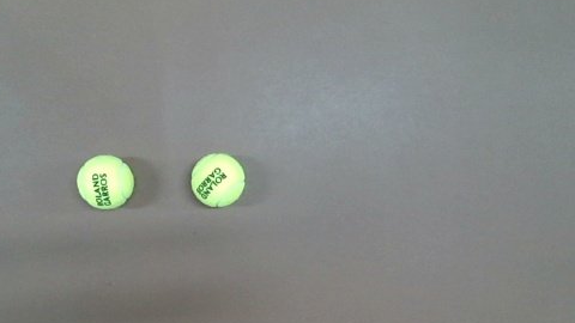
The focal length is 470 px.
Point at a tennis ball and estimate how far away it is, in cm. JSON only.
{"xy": [218, 175], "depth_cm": 56.4}
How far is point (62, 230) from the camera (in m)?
0.633
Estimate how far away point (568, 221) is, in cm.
64.1
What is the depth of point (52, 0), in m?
0.588
